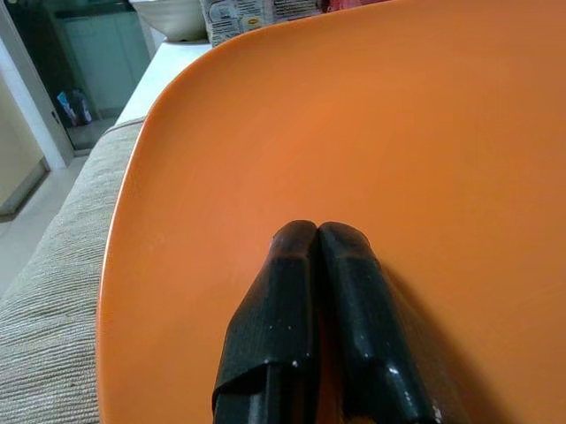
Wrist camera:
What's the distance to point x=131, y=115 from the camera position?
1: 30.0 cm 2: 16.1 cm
1

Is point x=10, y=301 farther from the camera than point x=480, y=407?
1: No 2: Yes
2

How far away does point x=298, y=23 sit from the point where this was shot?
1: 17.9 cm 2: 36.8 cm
1

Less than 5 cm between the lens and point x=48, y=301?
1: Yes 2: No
2

